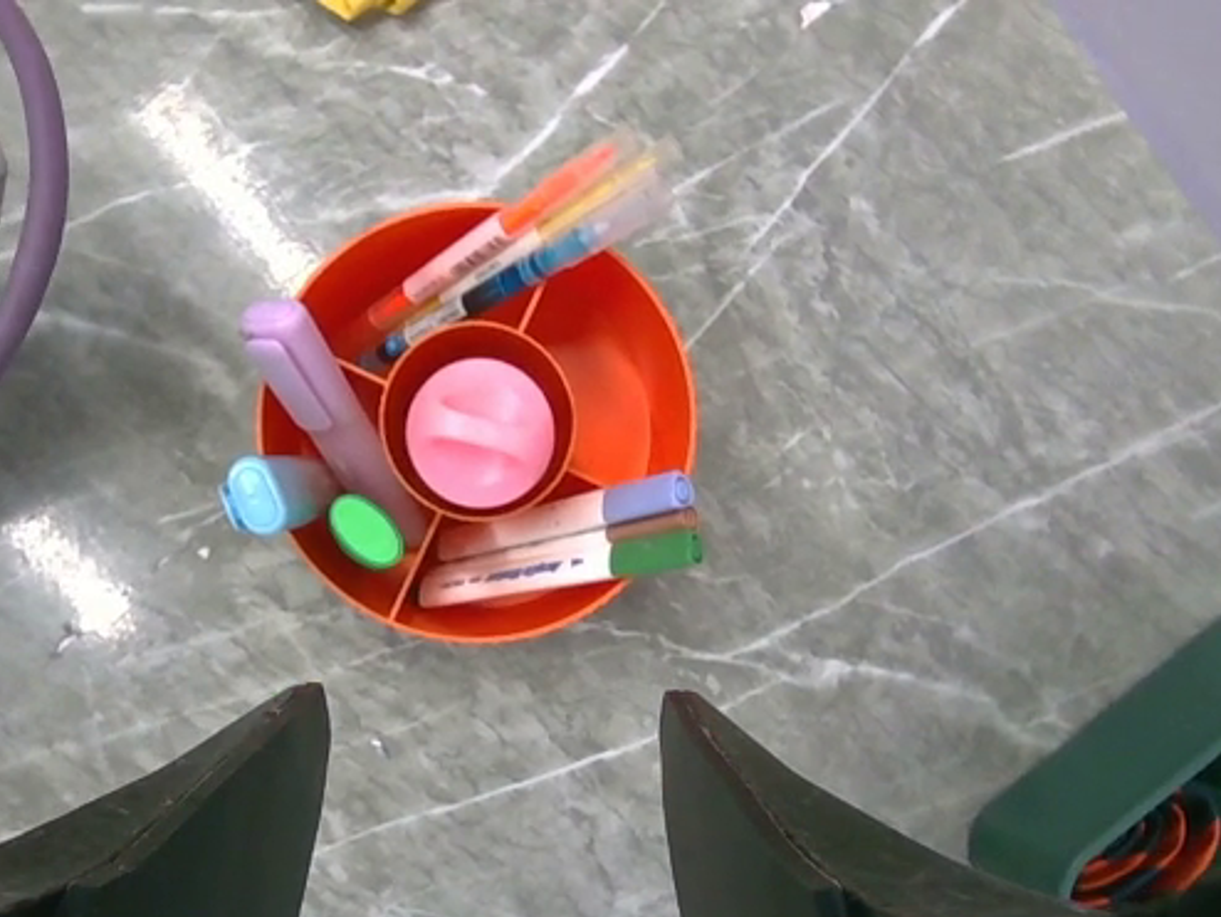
width (the pink cap) ... 4.2 cm.
closer one (the dark green tray, the blue-capped marker) ... The blue-capped marker.
real distance the dark green tray seen at (1182, 727) to the pink cap seen at (480, 421) ... 33.2 cm.
